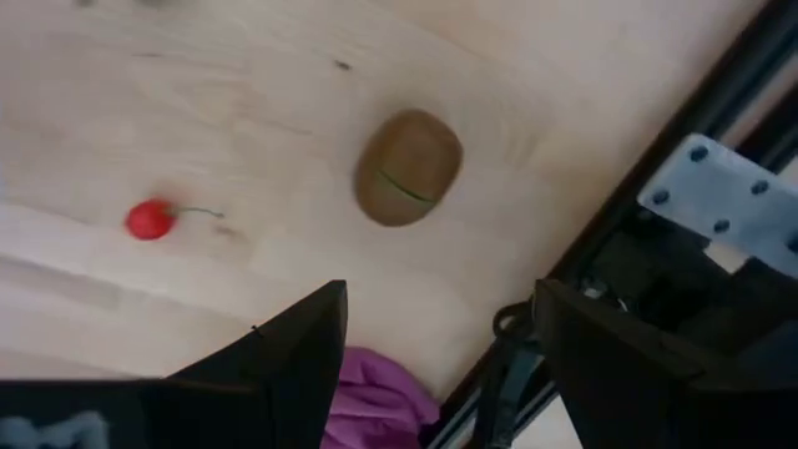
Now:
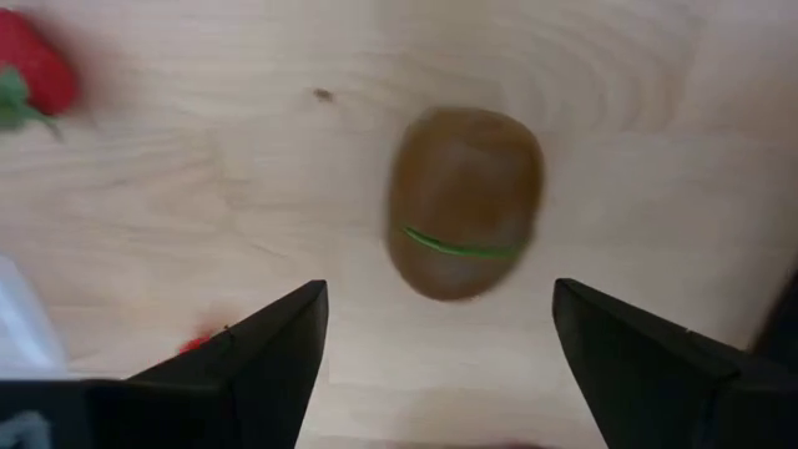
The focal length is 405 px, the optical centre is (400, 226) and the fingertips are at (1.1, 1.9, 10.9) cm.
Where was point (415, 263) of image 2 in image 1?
[372, 195]
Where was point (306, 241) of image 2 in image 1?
[285, 156]
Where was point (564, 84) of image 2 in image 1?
[481, 123]
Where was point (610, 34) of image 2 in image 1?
[512, 105]
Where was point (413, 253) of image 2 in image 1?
[374, 189]
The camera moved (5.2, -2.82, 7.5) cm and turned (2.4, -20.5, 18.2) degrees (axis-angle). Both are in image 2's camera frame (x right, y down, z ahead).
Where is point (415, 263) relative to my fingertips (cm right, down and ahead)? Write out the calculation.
In image 1: (372, 195)
Lens distortion: small
With the camera's turn undone = (372, 195) rotated by (-2.4, 20.5, -18.2) degrees = (512, 198)
Disparity in x = 512 - 415 = 97 px
Pixels from centre = 512 - 400 = 112 px
Depth = (focal length × move right - pixels from centre × move ahead) / disparity = (405 × 5.2 - 112 × 7.5) / 97 = (2106 - 840) / 97 = 1266 / 97 = 13.1 cm
Right of the camera = (x - centre x) × depth / focal length = (415 - 400) × 13.1 / 405 = 0.5 cm
Down from the camera = (y - centre y) × depth / focal length = (263 - 226) × 13.1 / 405 = 1.2 cm
Offset = (right, down, depth) - fingertips = (0.5, 1.2, 13.1) - (1.1, 1.9, 10.9) = (-0.6, -0.7, 2.2) cm
Between the fingers? no
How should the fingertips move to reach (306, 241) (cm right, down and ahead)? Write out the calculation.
In image 1: (285, 156)
Lens distortion: small
With the camera's turn undone = (285, 156) rotated by (-2.4, 20.5, -18.2) degrees = (418, 191)
Disparity in x = 418 - 306 = 112 px
Pixels from centre = 418 - 400 = 18 px
Depth = (focal length × move right - pixels from centre × move ahead) / disparity = (405 × 5.2 - 18 × 7.5) / 112 = (2106 - 135) / 112 = 1971 / 112 = 17.6 cm
Right of the camera = (x - centre x) × depth / focal length = (306 - 400) × 17.6 / 405 = -4.1 cm
Down from the camera = (y - centre y) × depth / focal length = (241 - 226) × 17.6 / 405 = 0.7 cm
Offset = (right, down, depth) - fingertips = (-4.1, 0.7, 17.6) - (1.1, 1.9, 10.9) = (-5.2, -1.2, 6.7) cm
Between the fingers? no
